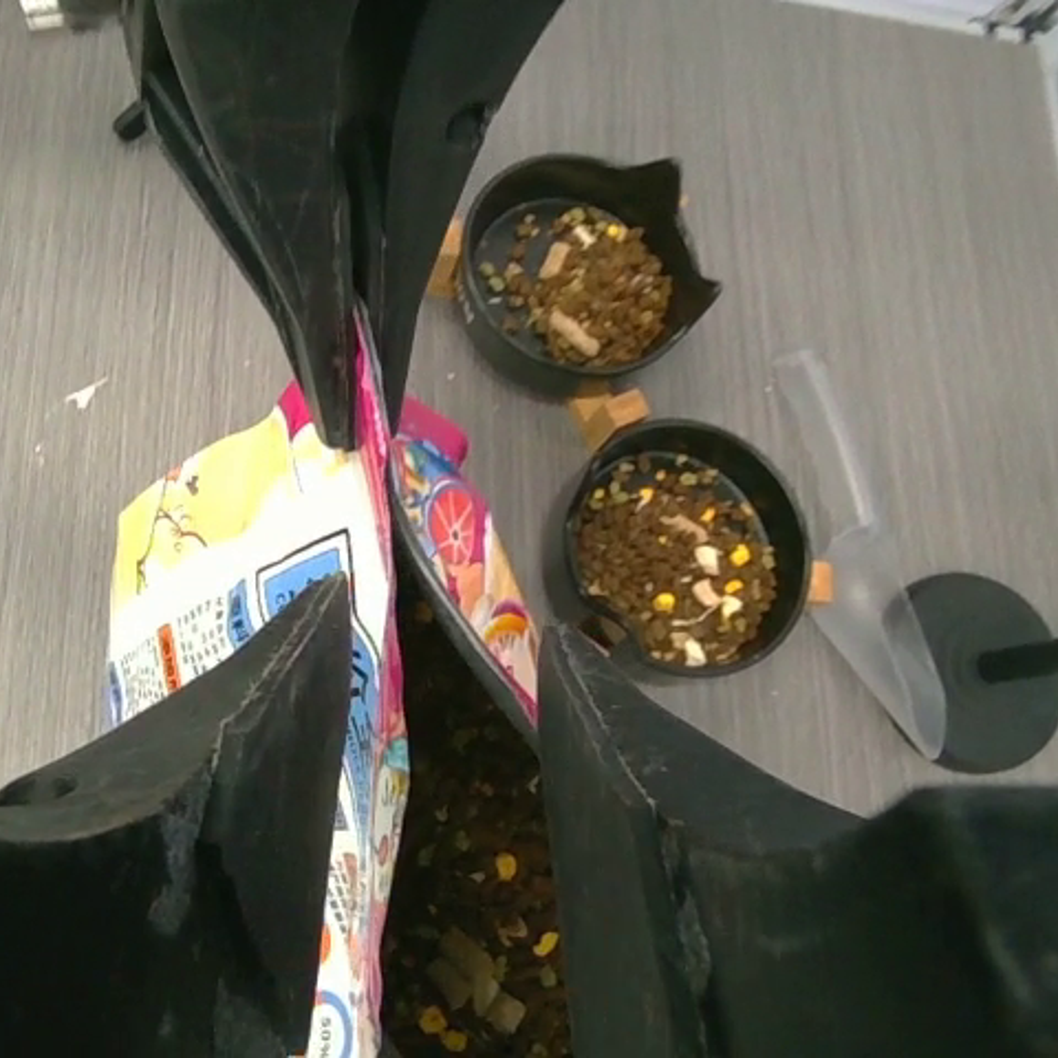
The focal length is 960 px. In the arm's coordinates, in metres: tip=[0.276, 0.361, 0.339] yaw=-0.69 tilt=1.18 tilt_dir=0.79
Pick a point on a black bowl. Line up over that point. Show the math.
Black bowl: pixel (545, 186)
Going straight down, the gripper lands at: (385, 678)
Offset right in the image: about 0.116 m
Offset up in the image: about 0.299 m
Image right, in the arm's axes = (cos(yaw), sin(yaw)) = (cos(-0.69), sin(-0.69)) = (0.771, -0.637)
Image up, in the arm's axes = (-sin(yaw), cos(yaw)) = (0.637, 0.771)
Move = offset right * image right + offset up * image up = 0.116 * (0.771, -0.637) + 0.299 * (0.637, 0.771) = (0.280, 0.157) m
New position = tip + move = (0.276, 0.361) + (0.280, 0.157) = (0.556, 0.518) m
Length of the move = sqrt(0.280^2 + 0.157^2) = 0.321 m
Lined up before the move (within 0.02 m)? 0.321 >= 0.02, so no
